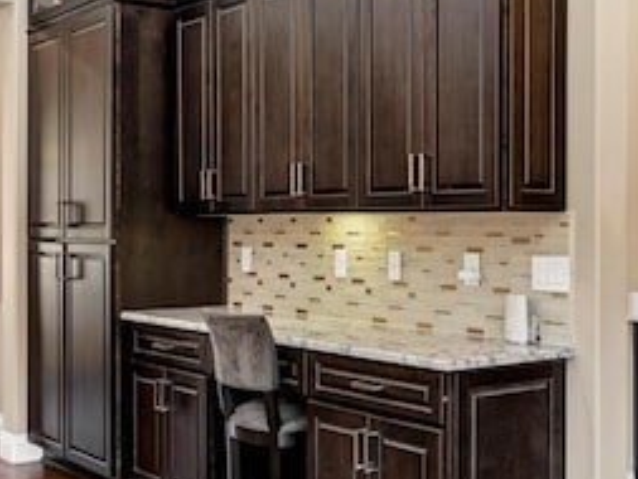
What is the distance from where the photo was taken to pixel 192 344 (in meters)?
4.60

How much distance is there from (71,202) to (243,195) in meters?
1.18

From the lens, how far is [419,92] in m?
3.65

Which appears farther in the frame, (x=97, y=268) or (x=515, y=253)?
(x=97, y=268)

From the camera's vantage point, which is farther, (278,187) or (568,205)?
(278,187)

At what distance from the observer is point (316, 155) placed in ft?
13.8

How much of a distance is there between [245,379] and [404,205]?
86cm

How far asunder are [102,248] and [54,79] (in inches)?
39.6

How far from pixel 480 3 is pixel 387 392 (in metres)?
1.27

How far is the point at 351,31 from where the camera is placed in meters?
3.97

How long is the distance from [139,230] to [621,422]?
260 centimetres

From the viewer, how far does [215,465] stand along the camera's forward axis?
448 centimetres

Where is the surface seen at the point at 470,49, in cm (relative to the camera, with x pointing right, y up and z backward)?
(49, 61, -344)

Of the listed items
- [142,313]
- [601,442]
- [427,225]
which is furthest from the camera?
[142,313]

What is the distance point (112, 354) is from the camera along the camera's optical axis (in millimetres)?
5157

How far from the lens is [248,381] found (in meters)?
3.94

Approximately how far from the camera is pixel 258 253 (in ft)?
17.3

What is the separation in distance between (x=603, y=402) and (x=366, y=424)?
774mm

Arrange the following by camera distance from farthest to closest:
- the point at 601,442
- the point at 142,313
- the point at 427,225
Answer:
the point at 142,313, the point at 427,225, the point at 601,442

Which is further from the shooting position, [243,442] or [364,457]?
[243,442]

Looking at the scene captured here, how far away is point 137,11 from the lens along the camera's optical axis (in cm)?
514

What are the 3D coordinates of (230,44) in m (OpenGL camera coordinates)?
(-0.38, 0.85, -4.73)

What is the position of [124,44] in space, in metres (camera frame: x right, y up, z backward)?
(-0.90, 0.91, -5.11)
